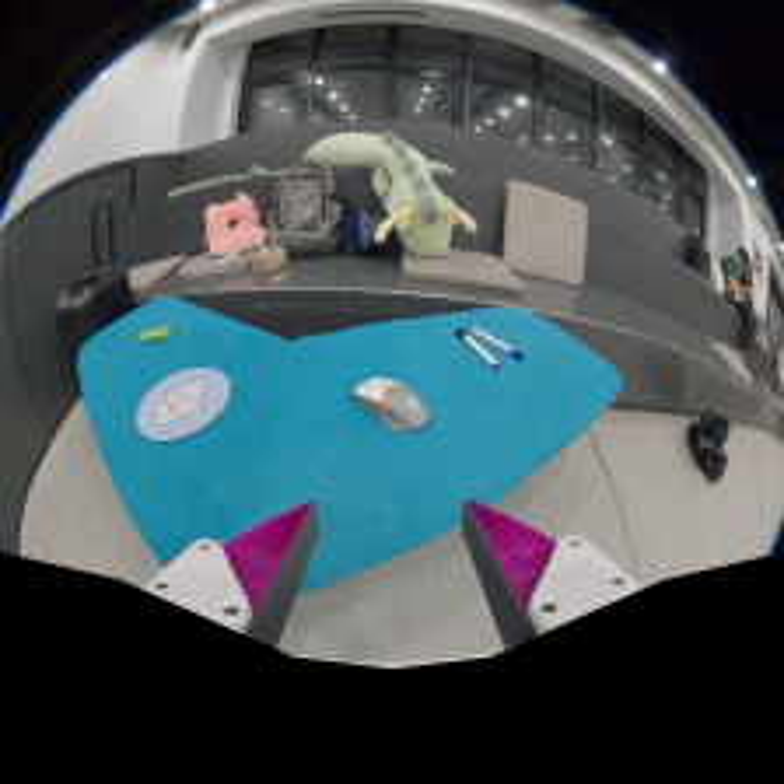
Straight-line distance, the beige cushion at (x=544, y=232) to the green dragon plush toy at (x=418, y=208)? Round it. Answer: 68 centimetres
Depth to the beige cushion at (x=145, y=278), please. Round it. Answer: 96 centimetres
